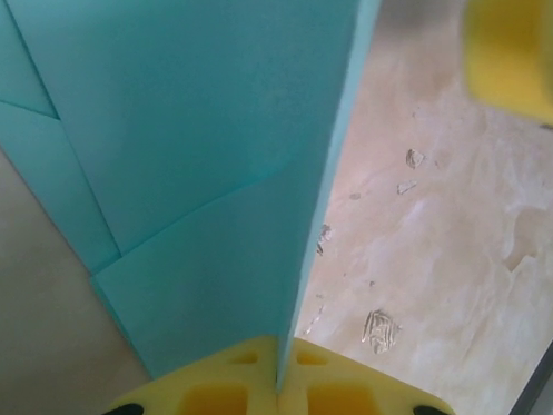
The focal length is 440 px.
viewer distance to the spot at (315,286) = 12.1 cm
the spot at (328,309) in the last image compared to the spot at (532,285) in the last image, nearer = the spot at (328,309) in the last image
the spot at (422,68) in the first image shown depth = 14.4 cm
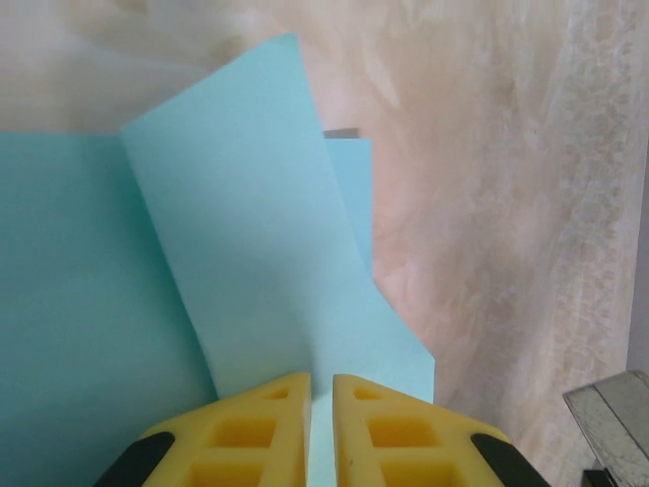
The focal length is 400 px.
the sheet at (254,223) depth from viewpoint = 7.8 cm
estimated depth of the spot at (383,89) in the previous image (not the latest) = 13.2 cm
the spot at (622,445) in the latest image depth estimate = 9.6 cm
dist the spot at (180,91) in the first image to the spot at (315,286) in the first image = 6.3 cm
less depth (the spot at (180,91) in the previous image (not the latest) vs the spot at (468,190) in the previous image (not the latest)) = the spot at (180,91) in the previous image (not the latest)
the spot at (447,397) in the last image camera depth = 15.4 cm
